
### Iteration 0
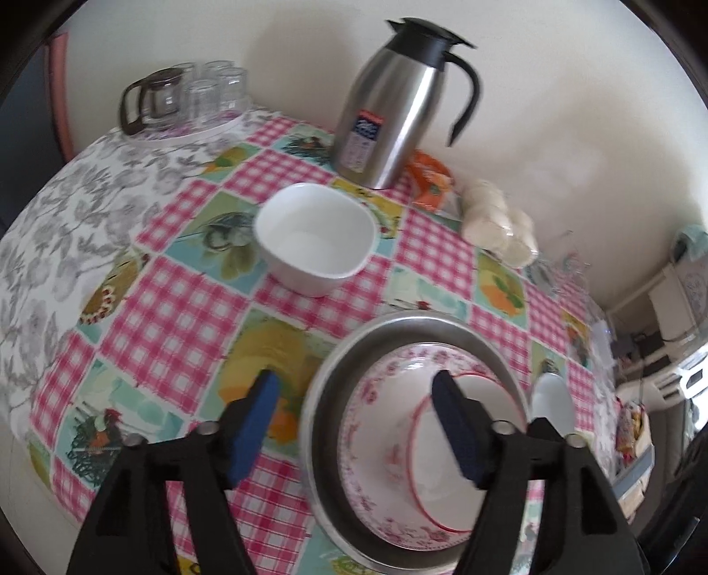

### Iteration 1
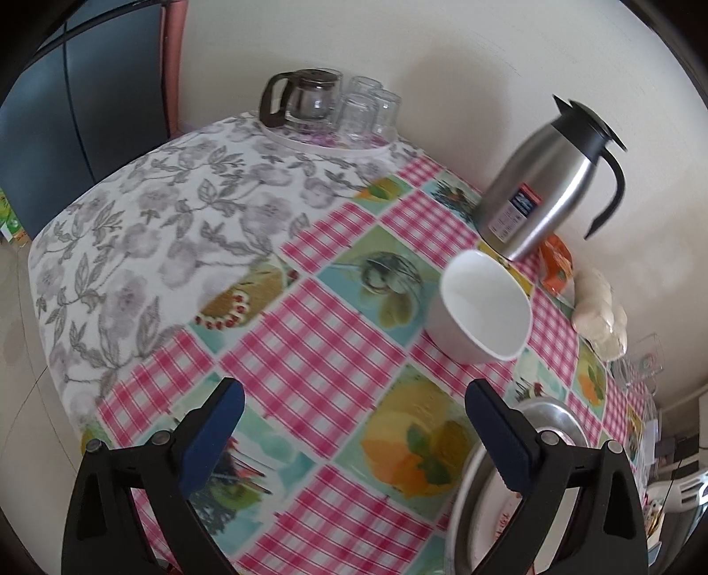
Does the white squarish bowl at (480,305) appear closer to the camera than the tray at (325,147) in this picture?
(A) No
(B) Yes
(B)
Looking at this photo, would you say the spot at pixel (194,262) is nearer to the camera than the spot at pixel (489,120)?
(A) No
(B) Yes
(B)
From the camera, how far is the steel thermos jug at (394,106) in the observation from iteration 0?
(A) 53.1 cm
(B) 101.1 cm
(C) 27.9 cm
(C)
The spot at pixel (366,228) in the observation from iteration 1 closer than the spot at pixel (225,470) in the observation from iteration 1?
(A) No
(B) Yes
(A)
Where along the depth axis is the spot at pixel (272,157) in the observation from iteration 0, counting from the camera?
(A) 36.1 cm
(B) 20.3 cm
(A)
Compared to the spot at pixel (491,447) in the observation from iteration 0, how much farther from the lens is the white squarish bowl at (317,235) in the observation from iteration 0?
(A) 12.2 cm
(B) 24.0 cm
(B)
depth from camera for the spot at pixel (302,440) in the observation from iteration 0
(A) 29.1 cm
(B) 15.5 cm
(B)
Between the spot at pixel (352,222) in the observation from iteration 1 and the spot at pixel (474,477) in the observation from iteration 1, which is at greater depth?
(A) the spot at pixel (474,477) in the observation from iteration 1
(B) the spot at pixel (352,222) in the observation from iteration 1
(B)
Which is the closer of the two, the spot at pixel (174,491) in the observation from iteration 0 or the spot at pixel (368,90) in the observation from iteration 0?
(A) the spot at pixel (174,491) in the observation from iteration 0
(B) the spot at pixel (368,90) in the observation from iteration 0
(A)
